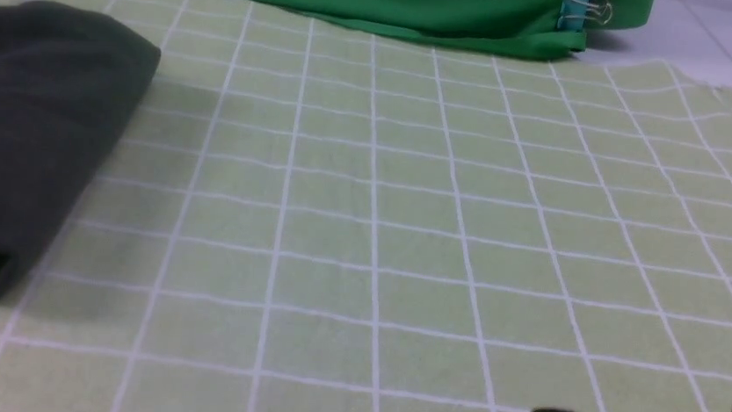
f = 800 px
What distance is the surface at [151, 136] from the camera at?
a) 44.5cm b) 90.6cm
a
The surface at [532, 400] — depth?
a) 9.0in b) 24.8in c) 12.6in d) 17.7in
c
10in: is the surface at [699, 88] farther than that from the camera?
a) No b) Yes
b
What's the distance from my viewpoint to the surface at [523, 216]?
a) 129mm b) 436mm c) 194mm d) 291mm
b
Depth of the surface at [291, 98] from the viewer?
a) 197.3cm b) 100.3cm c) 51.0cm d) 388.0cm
c
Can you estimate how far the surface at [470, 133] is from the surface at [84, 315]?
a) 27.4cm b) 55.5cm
a
